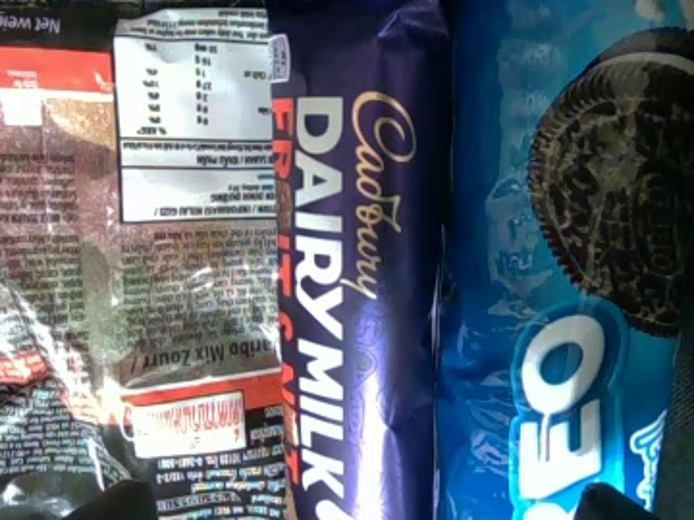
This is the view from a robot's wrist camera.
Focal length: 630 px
[request] In the camera image, which way should you not move to go from the Oreo pack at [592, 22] toward the Cadbury Dairy Milk bar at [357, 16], right or left?
[a] right
[b] left
[reply] a
[request] Which way would you flick the Cadbury Dairy Milk bar, left or right from the camera's view, to shrink its gap to the Oreo pack?
[a] left
[b] right
[reply] b
